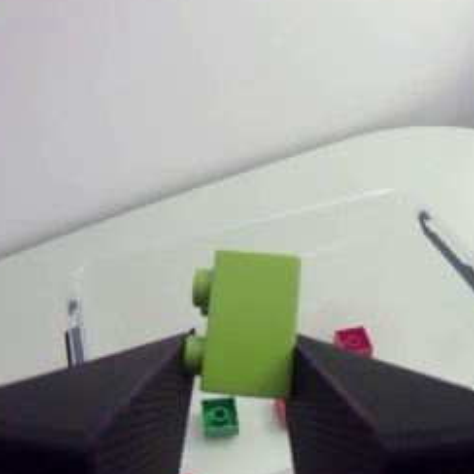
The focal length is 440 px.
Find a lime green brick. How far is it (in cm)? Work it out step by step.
Position in the image: (253, 319)
Edge pixels: (235, 397), (248, 252)
Size in pixels = √((248 − 235)² + (397 − 252)²) = 146 px
Actual size ≈ 3.2 cm
Distance from the camera = focal length × actual size / size in pixels = 440 × 3.2 / 146 = 9.6 cm
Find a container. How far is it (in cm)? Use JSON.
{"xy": [471, 278], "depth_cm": 29.7}
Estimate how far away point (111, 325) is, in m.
0.320
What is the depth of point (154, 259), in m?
0.308
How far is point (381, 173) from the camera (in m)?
0.677
